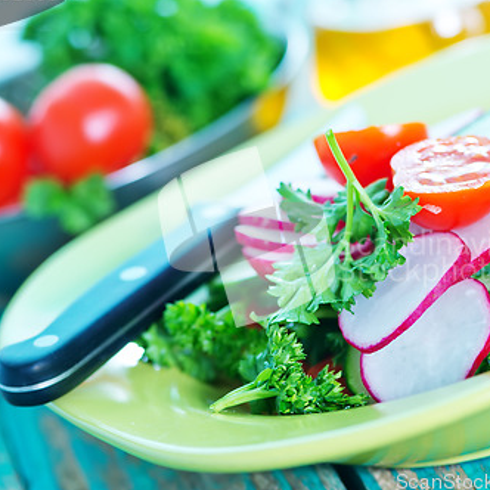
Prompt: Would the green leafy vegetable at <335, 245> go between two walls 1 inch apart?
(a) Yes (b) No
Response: (b) No

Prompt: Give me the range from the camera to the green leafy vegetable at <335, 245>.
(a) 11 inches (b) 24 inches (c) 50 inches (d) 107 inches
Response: (a) 11 inches

